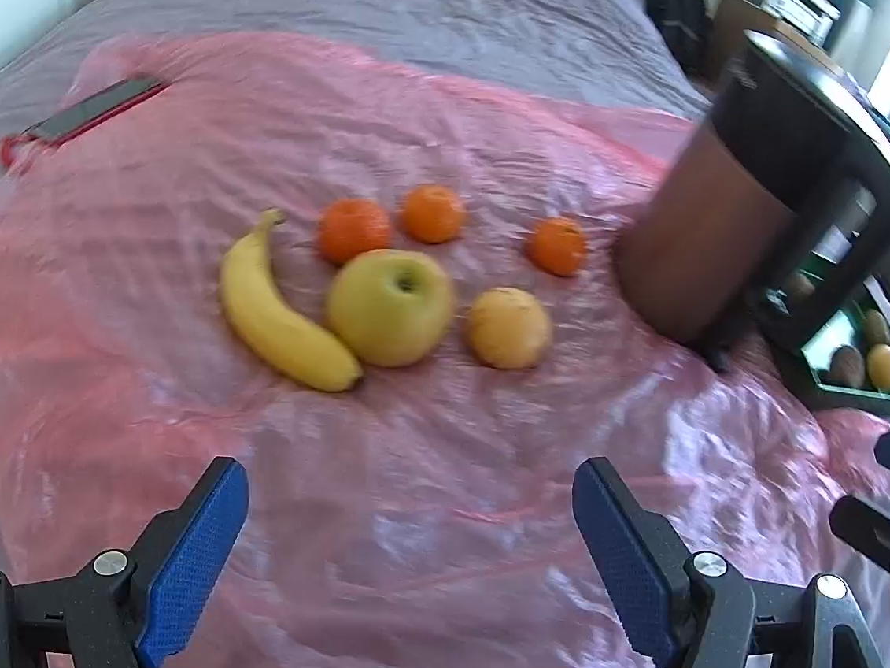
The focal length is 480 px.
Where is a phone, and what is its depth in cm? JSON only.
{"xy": [101, 110], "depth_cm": 40.5}
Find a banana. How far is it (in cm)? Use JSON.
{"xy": [280, 312], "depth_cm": 26.3}
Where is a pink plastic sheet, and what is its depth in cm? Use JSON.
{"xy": [404, 559], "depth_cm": 19.9}
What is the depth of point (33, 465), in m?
0.18
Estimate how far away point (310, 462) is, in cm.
22.5
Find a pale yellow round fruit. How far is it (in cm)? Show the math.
Position in the image: (510, 328)
Endpoints: (464, 328), (552, 328)
Size in the image = 552 − 464 = 88 px
Real size ≈ 5.6 cm
Distance = focal length × real size / size in the image = 480 × 5.6 / 88 = 30.5 cm
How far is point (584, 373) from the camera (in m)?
0.29
